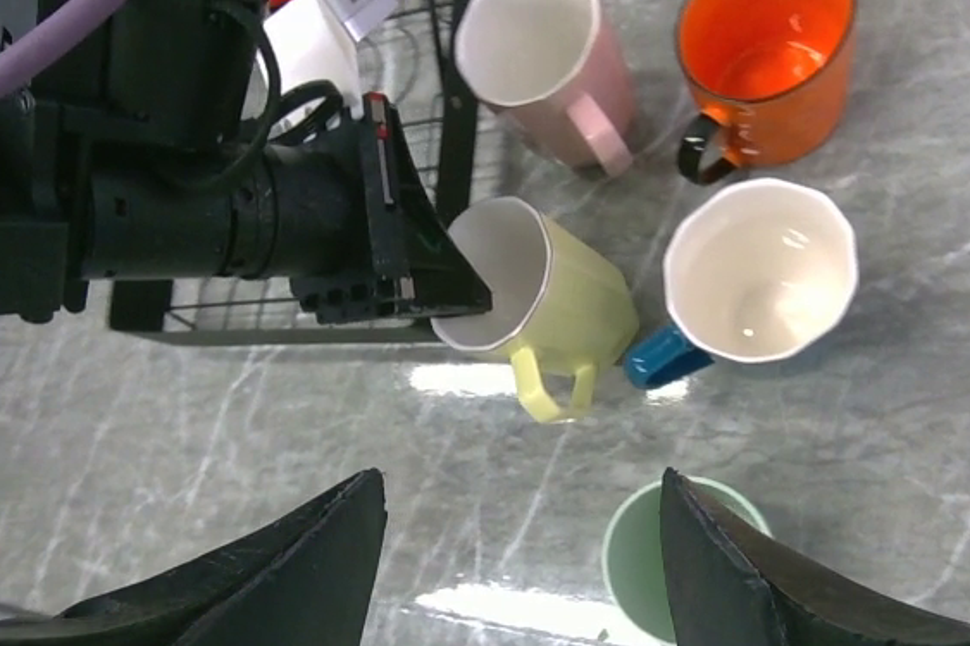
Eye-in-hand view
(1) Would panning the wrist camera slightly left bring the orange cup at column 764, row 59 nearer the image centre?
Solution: No
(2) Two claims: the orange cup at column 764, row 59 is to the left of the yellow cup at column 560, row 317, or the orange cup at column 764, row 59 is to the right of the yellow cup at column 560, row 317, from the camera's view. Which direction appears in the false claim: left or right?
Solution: Left
